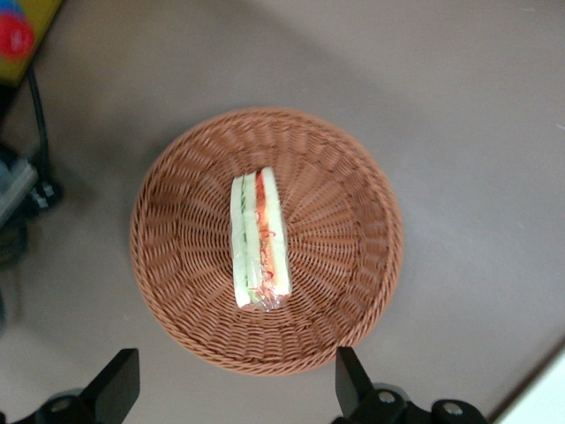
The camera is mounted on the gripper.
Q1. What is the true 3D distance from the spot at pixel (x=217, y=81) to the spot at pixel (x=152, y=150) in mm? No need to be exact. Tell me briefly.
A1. About 113 mm, straight-line.

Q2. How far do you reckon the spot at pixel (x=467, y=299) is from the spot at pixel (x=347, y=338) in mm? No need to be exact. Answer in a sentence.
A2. The distance is about 168 mm.

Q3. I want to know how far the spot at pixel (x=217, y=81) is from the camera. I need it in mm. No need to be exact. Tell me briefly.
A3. About 400 mm from the camera.

